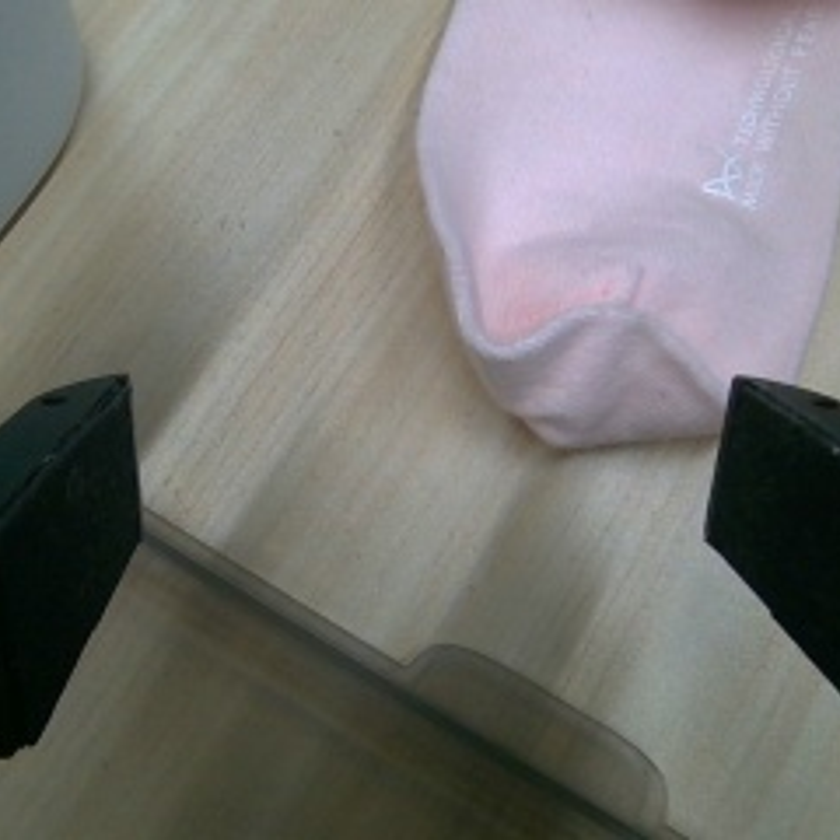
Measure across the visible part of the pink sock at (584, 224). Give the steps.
True span ≈ 7.6 cm
Edges: (435, 224), (834, 224)
Apparent span = 834 − 435 = 399 px
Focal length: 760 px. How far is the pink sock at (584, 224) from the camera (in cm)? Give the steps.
Depth = focal length × true span ÷ apparent span = 760 × 7.6 ÷ 399 = 14.5 cm
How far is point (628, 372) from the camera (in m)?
0.13
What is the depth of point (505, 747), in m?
0.12
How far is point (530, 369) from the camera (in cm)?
12.6
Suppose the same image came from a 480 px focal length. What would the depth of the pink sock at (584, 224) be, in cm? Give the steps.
Depth = focal length × true span ÷ apparent span = 480 × 7.6 ÷ 399 = 9.1 cm
